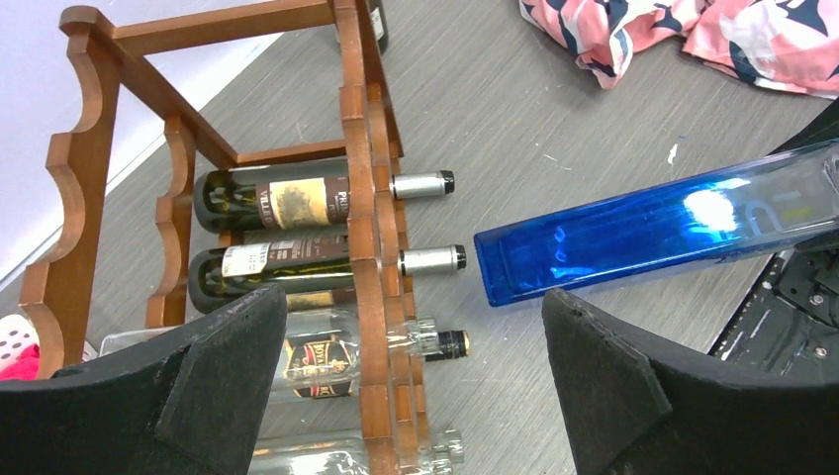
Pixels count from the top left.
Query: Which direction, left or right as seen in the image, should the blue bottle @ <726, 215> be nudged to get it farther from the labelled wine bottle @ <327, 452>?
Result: right
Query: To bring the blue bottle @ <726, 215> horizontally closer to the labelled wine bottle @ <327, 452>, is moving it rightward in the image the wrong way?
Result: yes
